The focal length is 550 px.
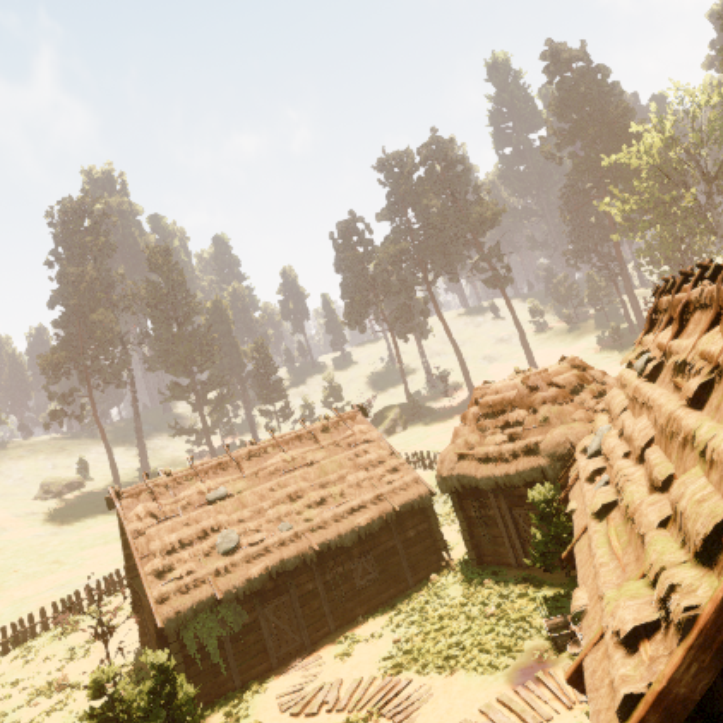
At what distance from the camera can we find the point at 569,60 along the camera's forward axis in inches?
2816

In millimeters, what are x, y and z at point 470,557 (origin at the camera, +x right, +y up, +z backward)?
(4229, -7493, -22215)

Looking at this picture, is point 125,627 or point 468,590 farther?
point 125,627

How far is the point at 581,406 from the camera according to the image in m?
19.6

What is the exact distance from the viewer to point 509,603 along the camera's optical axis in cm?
1833

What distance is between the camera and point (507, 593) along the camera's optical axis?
1878 centimetres

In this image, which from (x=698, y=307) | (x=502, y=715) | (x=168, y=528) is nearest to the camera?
(x=698, y=307)

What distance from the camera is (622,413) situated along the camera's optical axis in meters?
13.2

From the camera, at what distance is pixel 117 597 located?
109 feet

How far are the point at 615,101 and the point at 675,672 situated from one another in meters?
82.3

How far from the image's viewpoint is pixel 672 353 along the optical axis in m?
11.3

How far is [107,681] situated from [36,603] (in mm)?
24279

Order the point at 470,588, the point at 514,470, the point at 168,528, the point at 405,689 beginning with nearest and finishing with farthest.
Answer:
the point at 405,689 < the point at 514,470 < the point at 470,588 < the point at 168,528

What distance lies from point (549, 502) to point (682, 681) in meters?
11.3

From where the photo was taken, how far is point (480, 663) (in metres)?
15.4

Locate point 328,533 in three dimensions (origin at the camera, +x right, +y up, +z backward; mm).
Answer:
(-1381, -6941, -23349)

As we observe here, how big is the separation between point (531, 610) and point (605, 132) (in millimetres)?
67604

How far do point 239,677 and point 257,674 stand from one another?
743 millimetres

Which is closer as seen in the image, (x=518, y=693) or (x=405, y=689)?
(x=518, y=693)

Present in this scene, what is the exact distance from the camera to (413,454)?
41.3m

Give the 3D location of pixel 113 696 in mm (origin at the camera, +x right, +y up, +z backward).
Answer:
(-6797, -9071, -15964)

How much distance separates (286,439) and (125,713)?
42.8 ft
